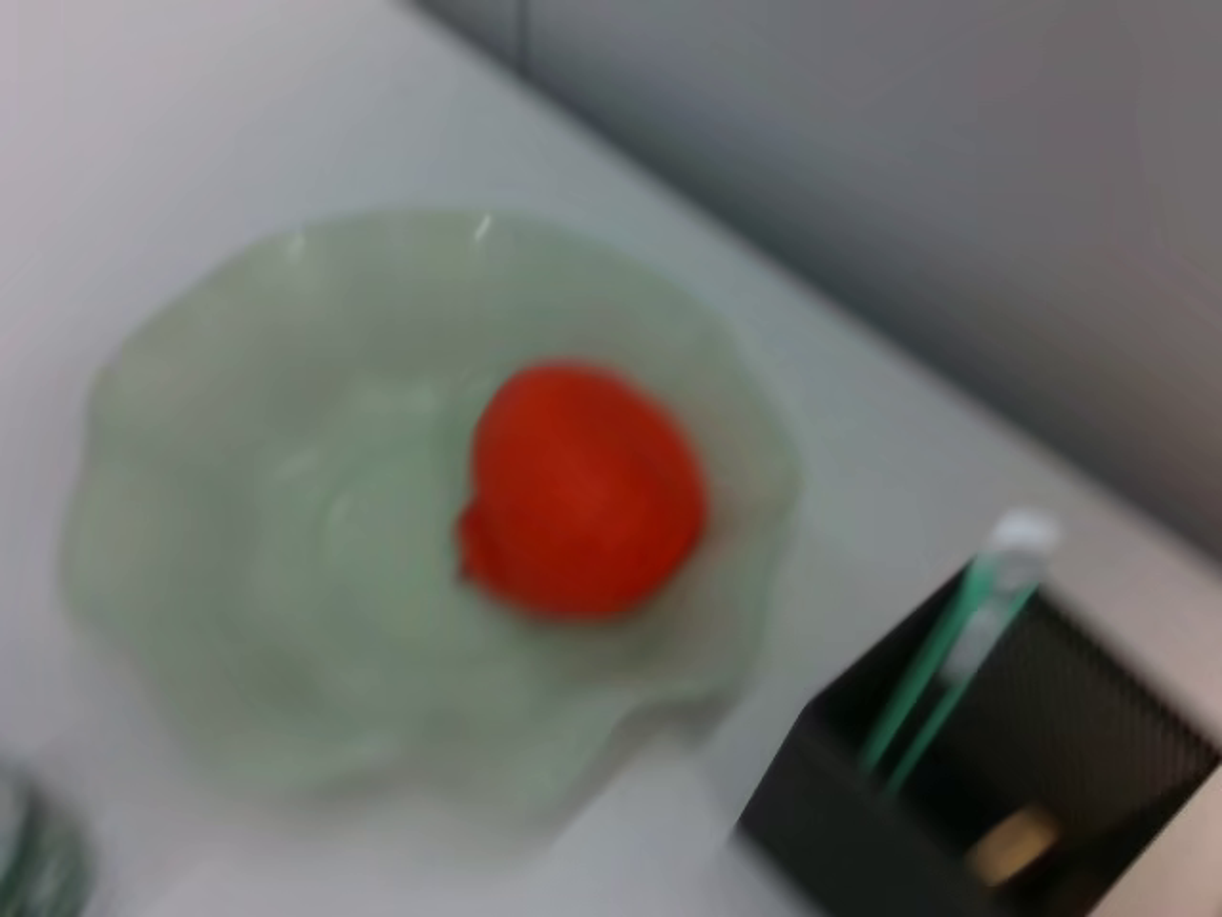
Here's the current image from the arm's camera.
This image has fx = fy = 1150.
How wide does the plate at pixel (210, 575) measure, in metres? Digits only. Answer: 0.208
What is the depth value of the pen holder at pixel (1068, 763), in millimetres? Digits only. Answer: 317
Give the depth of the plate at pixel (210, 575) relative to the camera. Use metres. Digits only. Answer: 0.366
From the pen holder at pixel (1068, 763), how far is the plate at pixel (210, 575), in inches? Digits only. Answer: 10.2
